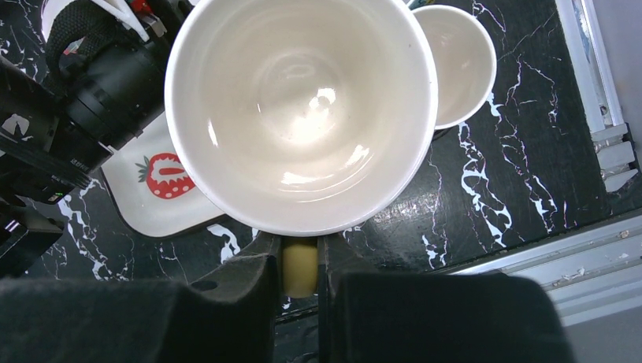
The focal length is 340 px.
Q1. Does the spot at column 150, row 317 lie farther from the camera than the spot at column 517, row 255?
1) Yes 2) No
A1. 2)

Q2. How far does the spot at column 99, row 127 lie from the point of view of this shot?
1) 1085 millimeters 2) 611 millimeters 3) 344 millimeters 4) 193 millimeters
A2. 4)

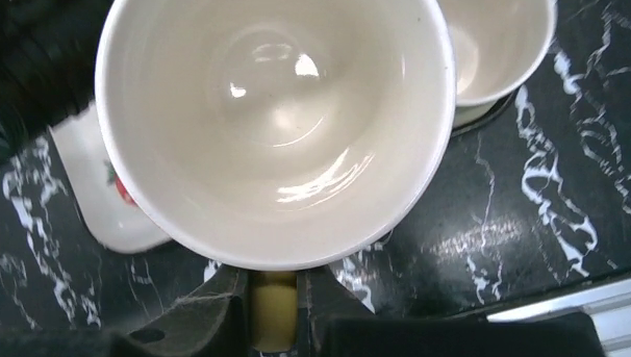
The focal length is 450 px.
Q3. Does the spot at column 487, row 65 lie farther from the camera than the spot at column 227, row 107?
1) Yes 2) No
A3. 1)

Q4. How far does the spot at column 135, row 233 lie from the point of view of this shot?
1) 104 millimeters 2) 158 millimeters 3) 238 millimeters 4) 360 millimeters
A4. 4)

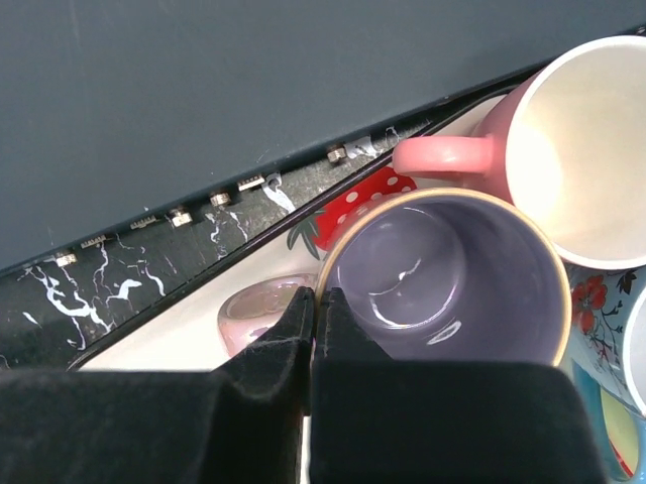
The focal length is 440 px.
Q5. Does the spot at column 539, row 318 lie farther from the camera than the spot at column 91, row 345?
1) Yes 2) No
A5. 2)

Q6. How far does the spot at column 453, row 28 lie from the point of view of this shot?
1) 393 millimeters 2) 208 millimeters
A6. 2)

